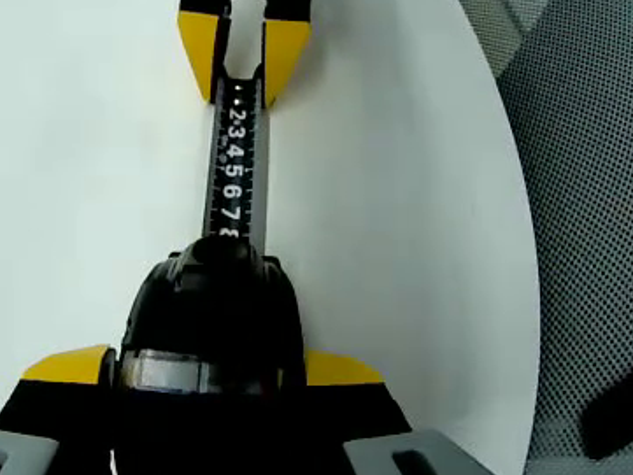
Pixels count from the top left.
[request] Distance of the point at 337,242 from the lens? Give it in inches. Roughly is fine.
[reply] Roughly 7 inches from the viewpoint.
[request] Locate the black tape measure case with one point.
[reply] 207,361
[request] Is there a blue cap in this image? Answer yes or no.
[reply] no
